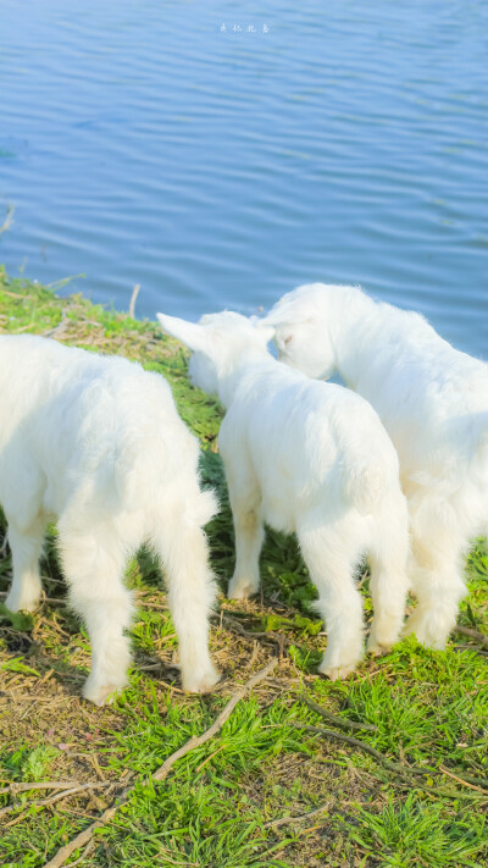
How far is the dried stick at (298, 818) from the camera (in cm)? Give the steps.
Opposite edges: (263, 828), (333, 805)
Real span ≈ 30.1 cm
Span in pixels = √((333 − 263)² + (828 − 805)²) = 74 px
Focal length ≈ 950 px
Distance = focal length × real span ÷ span in pixels = 950 × 30.1 ÷ 74 = 386.4 cm
